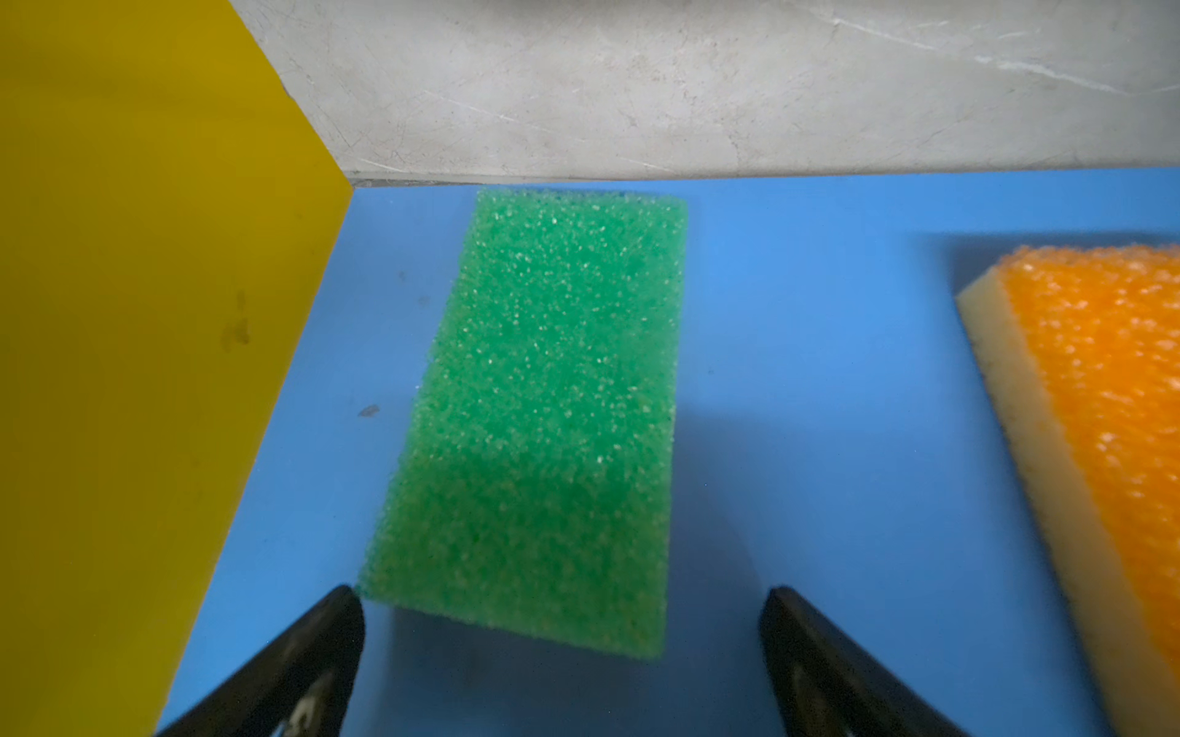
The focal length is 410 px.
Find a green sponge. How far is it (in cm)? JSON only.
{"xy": [522, 535], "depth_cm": 9.3}
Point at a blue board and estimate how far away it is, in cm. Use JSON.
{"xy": [845, 489], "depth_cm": 10.8}
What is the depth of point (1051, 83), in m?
0.26
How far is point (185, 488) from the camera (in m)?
0.11
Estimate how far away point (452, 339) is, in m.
0.12
